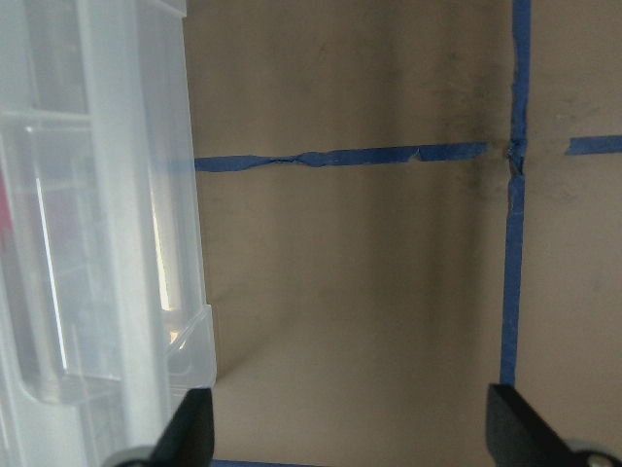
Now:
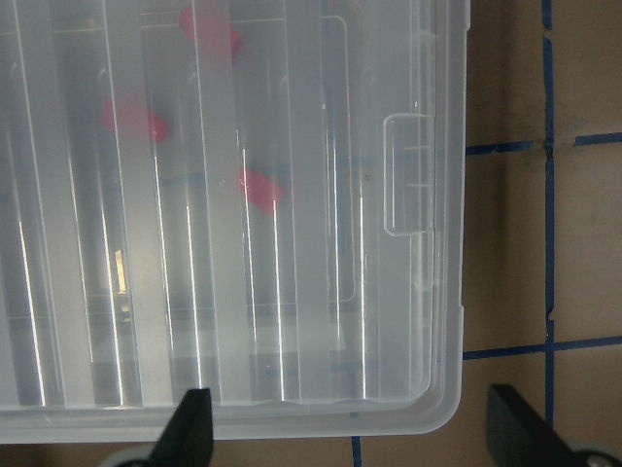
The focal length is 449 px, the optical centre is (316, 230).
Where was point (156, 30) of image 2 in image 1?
out of view
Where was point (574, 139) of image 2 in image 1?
[568, 143]
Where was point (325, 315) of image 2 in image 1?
out of view
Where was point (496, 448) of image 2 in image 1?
on the gripper
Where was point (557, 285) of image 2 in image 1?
[520, 393]
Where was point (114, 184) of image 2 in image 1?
out of view
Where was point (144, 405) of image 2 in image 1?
out of view
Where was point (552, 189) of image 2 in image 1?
[519, 231]
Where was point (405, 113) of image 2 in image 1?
out of view
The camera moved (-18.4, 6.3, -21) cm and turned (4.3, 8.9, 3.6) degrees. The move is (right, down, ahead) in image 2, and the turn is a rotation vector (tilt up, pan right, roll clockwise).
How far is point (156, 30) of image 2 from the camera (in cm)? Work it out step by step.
Match in image 1: out of view, so can't triangulate
Depth by eye ≈ 29.8 cm
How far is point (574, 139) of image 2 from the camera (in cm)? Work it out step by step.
Match in image 1: (568, 143)
Lens distortion: small
With the camera's turn undone = (568, 143) rotated by (-4.3, -8.9, -3.6) degrees = (476, 170)
Disparity in x = 476 - 574 = -98 px
Pixels from centre = 476 - 316 = 160 px
Depth = (focal length × move right - pixels from centre × move ahead) / disparity = (449 × (-18.4) - 160 × (-21)) / (-98) = (-8261.6 - (-3360)) / (-98) = -4901.6 / (-98) = 50.0 cm
